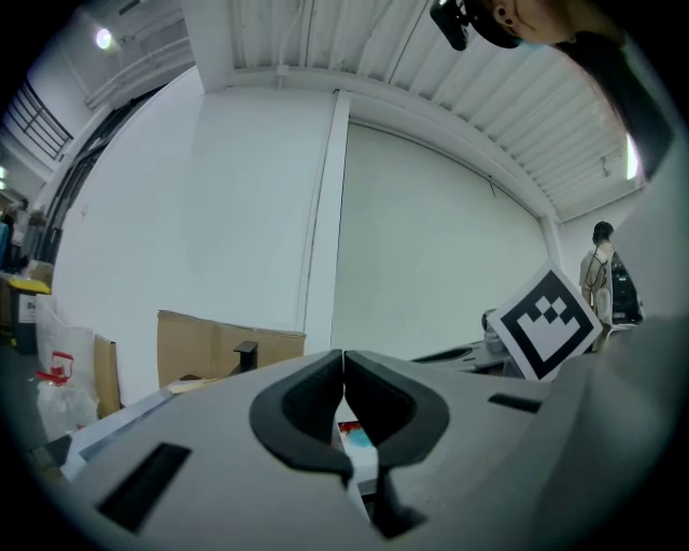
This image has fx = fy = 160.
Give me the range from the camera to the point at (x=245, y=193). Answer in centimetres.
It's about 61.3 cm away.
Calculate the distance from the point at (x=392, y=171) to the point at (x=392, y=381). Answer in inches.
53.3 in or so.
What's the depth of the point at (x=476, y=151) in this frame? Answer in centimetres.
Depth: 121.3 cm.
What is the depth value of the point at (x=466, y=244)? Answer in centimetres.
Close to 111.5 cm.
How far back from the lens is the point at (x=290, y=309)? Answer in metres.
Maybe 0.562 m.
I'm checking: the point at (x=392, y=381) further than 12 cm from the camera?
no
